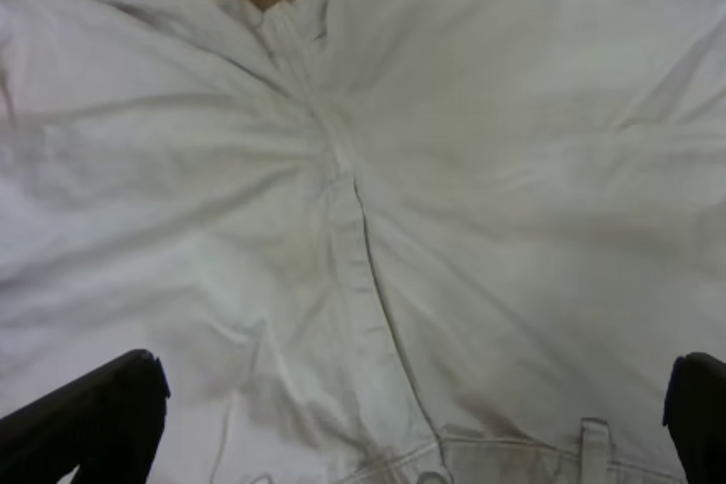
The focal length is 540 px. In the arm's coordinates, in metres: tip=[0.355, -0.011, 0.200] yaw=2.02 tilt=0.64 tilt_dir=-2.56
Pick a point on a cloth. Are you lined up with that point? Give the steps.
Cloth: pixel (432, 192)
Where the gripper would land if it went straight down: (453, 323)
Gap right in the image ≈ -0.012 m
Gap up in the image ≈ 0.075 m
Image right, in the arm's axes = (cos(yaw), sin(yaw)) = (cos(2.02), sin(2.02)) = (-0.434, 0.901)
Image up, in the arm's axes = (-sin(yaw), cos(yaw)) = (-0.901, -0.434)
Move = gap right * image right + gap up * image up = -0.012 * (-0.434, 0.901) + 0.075 * (-0.901, -0.434) = (-0.062, -0.043) m
Target = tip + move = (0.355, -0.011) + (-0.062, -0.043) = (0.293, -0.054) m
Length of the move = sqrt((-0.062)^2 + (-0.043)^2) = 0.075 m
Lined up (within 0.02 m)? 0.075 >= 0.02, so no
